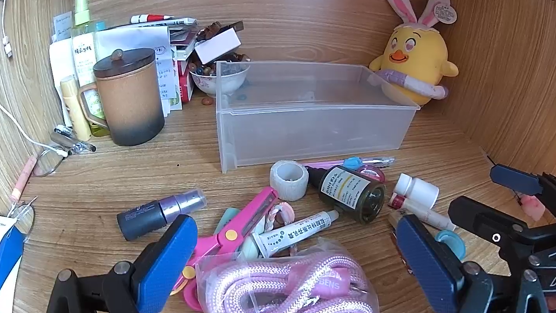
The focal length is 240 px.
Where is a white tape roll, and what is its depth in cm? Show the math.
Location: (289, 184)
Opposite edges: (269, 180), (307, 180)
Size in the image = 307 - 269 = 38 px
Physical size ≈ 3.7 cm
Depth = focal length · physical size / size in the image = 240 · 3.7 / 38 = 23.4 cm
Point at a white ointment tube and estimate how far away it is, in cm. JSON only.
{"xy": [269, 242], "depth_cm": 17.9}
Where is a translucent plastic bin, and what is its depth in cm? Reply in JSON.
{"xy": [291, 110], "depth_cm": 23.8}
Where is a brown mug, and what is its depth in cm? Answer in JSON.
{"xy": [126, 78], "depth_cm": 21.9}
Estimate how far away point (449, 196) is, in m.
0.26
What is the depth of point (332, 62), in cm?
50.3
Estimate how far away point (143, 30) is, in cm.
24.3
